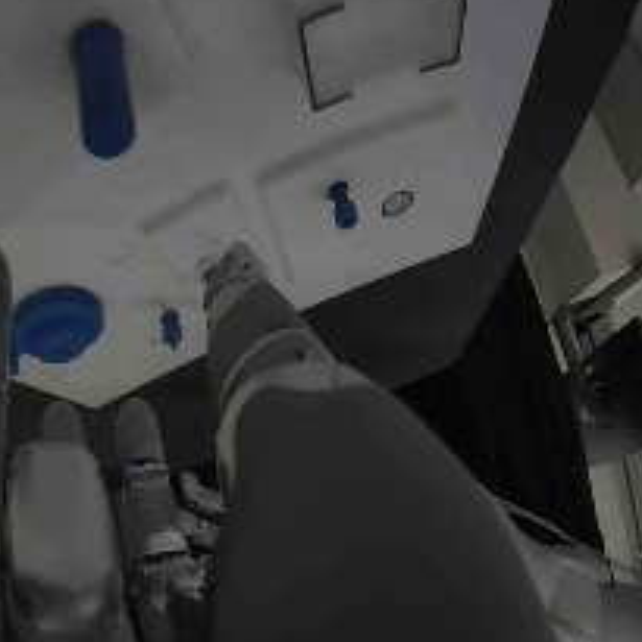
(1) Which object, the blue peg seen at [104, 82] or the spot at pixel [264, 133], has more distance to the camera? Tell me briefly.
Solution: Probably the spot at pixel [264, 133].
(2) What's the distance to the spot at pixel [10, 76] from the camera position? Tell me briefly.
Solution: 4.4 inches, roughly.
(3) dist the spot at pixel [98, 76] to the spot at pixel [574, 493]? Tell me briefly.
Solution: Close to 62.1 inches.
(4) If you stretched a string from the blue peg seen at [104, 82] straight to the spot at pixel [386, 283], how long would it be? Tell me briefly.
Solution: roughly 11.9 inches
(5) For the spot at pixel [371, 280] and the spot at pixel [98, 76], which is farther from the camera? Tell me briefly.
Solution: Probably the spot at pixel [371, 280].
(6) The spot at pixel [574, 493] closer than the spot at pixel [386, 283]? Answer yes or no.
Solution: No
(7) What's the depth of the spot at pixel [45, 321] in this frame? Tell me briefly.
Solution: The camera is 8.4 inches from the spot at pixel [45, 321].
